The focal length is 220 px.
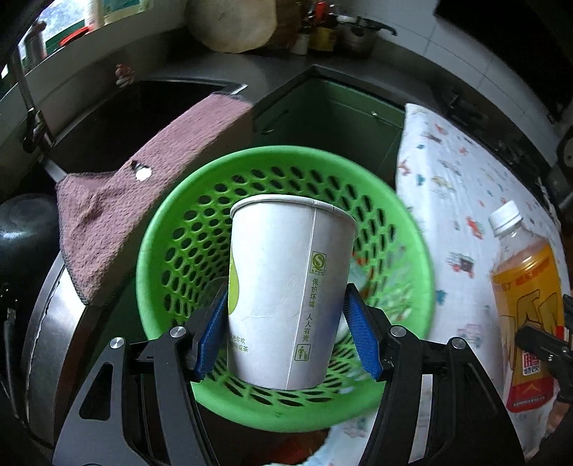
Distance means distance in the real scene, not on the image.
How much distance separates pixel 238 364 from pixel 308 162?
0.22 metres

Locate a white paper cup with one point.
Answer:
(287,286)

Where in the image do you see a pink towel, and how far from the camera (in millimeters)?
(125, 201), 207 millimeters

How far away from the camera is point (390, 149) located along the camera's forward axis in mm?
657

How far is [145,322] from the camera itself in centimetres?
12.8

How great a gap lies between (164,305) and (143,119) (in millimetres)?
605

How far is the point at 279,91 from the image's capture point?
16.08 inches

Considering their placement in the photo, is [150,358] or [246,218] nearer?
[150,358]

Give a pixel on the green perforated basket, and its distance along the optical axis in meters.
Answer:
(178, 232), 0.201 meters

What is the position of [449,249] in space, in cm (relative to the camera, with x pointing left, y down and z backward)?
(-19.3, 2.2, -21.5)

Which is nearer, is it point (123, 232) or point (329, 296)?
point (329, 296)

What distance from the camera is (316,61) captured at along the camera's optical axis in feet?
1.80

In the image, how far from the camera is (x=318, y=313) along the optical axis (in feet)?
0.29

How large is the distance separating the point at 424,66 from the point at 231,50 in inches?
34.84

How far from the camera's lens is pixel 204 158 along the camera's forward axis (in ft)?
0.89

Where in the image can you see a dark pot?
(25, 229)

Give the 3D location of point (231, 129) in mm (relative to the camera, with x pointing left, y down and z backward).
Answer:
(87, -154, -304)

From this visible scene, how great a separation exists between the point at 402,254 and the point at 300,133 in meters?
0.58

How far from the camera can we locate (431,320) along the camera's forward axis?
0.515 feet

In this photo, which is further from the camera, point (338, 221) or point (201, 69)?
point (201, 69)

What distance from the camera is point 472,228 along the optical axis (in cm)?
23.9
